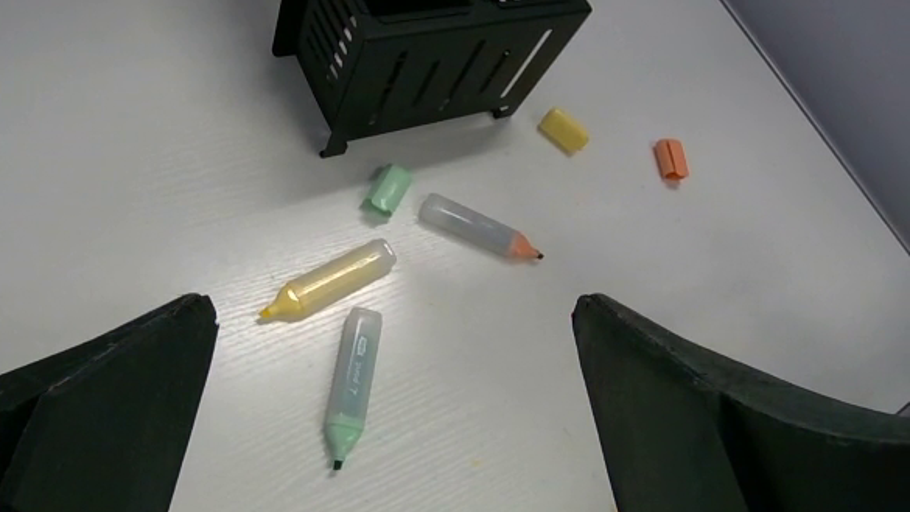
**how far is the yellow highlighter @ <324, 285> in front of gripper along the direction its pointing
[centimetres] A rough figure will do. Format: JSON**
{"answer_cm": 15}

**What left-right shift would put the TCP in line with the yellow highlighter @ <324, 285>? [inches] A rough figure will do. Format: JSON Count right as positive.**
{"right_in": -2}

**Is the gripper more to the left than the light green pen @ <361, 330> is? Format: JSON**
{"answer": false}

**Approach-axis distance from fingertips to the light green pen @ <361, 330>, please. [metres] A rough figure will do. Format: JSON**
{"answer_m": 0.12}

